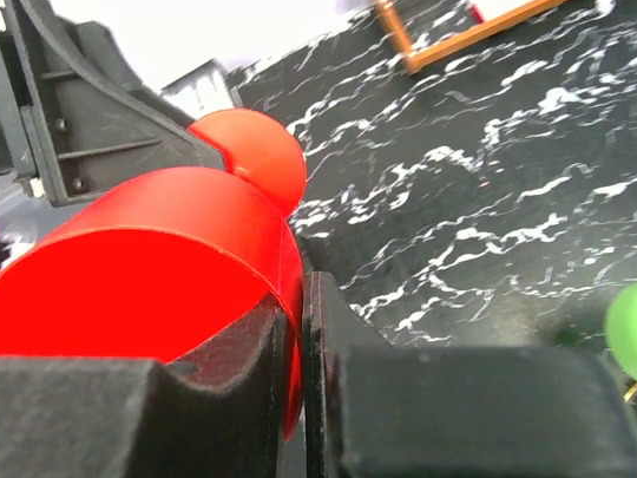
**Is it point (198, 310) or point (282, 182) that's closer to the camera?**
point (198, 310)

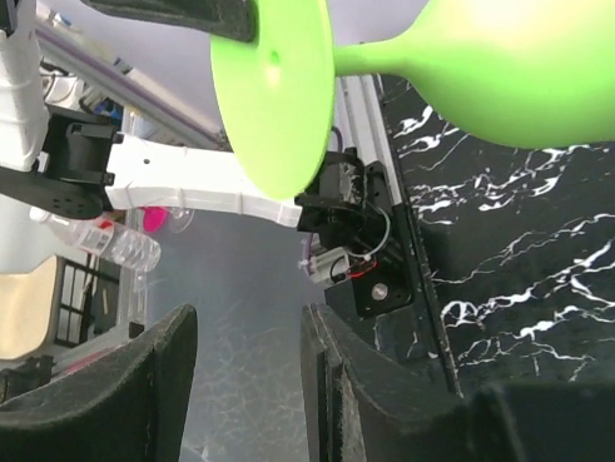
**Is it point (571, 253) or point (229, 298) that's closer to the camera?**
point (571, 253)

